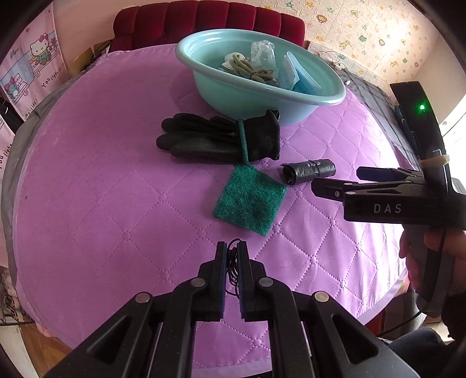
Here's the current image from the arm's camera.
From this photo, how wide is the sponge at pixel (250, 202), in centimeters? 6.3
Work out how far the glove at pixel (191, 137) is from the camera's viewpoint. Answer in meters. 0.195
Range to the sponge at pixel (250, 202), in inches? 7.7
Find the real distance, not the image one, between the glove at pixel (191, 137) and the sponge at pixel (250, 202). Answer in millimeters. 101
